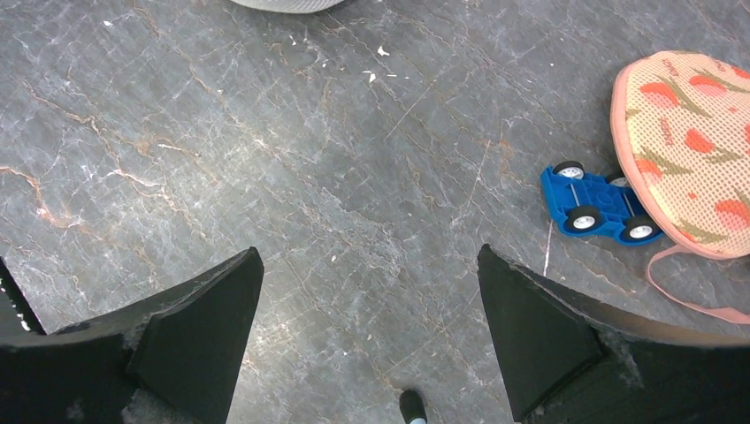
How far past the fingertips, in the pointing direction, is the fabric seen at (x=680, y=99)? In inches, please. I'd say 7.0 inches.
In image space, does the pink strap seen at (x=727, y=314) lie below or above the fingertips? The pink strap seen at (x=727, y=314) appears below the fingertips in the picture.
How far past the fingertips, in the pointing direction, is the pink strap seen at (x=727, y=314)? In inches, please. I'd say 2.7 inches.
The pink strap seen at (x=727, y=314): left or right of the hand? Right, judging by the image.
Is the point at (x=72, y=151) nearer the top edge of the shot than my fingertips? Yes.
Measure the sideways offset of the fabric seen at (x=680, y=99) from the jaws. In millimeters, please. Maybe 245 millimeters right.
